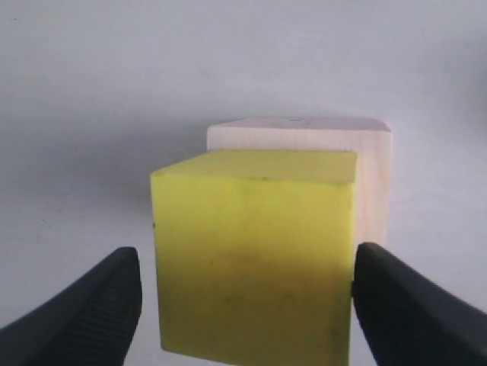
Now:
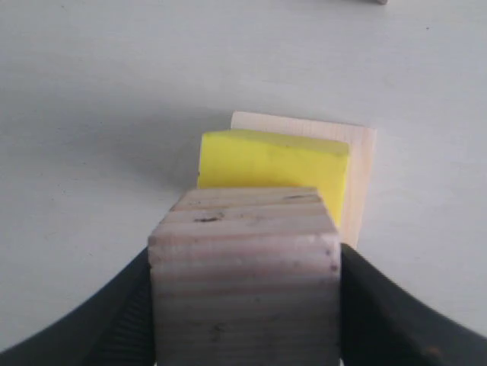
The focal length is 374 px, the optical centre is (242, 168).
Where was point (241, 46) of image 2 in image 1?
[220, 43]
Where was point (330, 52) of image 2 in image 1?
[326, 37]
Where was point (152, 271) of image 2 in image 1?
moved
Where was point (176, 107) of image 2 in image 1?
[156, 121]
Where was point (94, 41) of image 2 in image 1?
[57, 57]
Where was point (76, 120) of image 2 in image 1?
[50, 148]
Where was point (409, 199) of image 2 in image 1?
[441, 203]
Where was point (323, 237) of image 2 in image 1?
moved
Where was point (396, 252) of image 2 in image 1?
[432, 268]
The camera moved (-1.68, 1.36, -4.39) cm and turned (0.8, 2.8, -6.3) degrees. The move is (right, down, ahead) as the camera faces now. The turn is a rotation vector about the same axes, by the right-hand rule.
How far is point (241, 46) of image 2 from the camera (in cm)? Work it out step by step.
In image 1: (220, 43)
Lens distortion: small
With the camera's turn undone = (220, 43) rotated by (-0.8, -2.8, 6.3) degrees = (215, 46)
Disparity in x = 215 - 241 = -26 px
Pixels from centre = 215 - 242 = -27 px
Depth = (focal length * move right - pixels from centre * move ahead) / disparity = (374 * (-1.68) - (-27) * (-4.39)) / (-26) = (-628.32 - 118.53) / (-26) = -746.85 / (-26) = 28.7 cm
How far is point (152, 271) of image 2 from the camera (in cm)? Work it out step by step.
In image 1: it moved, so can't triangulate
Estimated depth: about 9.3 cm
